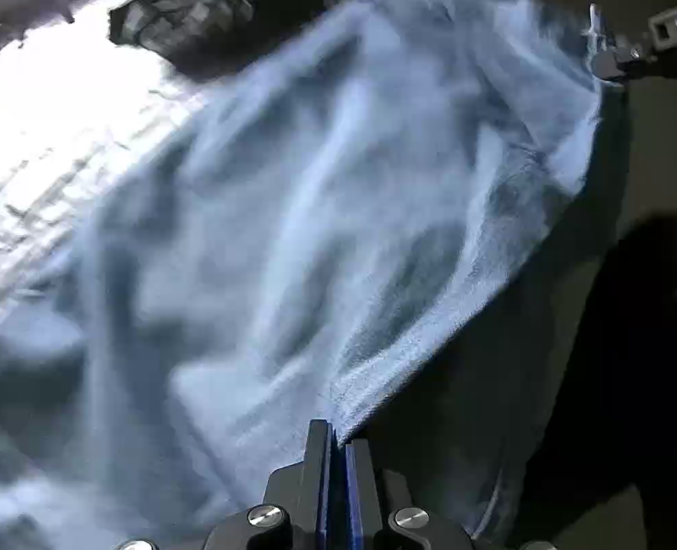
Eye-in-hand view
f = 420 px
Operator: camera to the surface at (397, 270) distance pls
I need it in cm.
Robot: Seen from the camera, the surface at (397, 270) lies at a depth of 15.7 cm.
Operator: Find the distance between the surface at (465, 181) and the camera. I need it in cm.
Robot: The surface at (465, 181) appears at a camera distance of 18.4 cm.
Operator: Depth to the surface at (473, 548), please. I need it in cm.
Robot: Judging by eye, the surface at (473, 548) is 6.2 cm from the camera.
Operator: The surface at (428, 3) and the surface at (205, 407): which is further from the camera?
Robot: Looking at the surface at (428, 3) and the surface at (205, 407), the one further back is the surface at (428, 3).
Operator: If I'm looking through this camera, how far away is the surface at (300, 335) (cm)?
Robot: The camera depth at the surface at (300, 335) is 15.6 cm.
